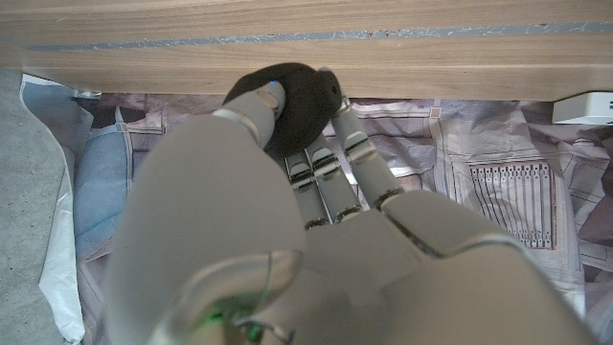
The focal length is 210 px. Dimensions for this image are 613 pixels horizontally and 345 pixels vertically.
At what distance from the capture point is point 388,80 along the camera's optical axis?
432 mm

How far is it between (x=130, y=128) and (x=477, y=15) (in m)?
0.861

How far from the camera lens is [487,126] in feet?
1.690

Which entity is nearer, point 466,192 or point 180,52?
point 180,52

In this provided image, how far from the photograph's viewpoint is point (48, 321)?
2.193 ft

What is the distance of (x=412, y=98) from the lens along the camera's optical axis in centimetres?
52.5

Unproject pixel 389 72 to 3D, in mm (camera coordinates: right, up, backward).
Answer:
(164, 181, -402)

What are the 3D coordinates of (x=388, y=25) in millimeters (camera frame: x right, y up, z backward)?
(111, 178, -273)

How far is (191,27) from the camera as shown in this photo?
312 mm

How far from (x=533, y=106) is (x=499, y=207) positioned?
0.744 feet

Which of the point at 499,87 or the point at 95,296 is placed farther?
the point at 95,296

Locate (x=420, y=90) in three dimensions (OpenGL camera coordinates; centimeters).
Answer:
(26.3, 17.6, -47.4)

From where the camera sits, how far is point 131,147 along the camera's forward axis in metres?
0.684

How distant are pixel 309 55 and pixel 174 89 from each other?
1.463 feet

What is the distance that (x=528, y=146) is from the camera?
466mm

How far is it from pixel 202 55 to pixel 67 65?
14.84 inches

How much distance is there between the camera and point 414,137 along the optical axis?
0.539 m

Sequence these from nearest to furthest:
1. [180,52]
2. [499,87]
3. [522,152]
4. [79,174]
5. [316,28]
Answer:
[316,28] < [180,52] < [499,87] < [522,152] < [79,174]

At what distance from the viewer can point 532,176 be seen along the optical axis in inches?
18.41

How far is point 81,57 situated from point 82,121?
1.179 ft

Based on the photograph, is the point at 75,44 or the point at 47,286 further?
the point at 47,286

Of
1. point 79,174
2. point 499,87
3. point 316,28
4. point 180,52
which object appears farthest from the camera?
point 79,174

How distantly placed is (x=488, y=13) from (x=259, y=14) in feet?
0.883
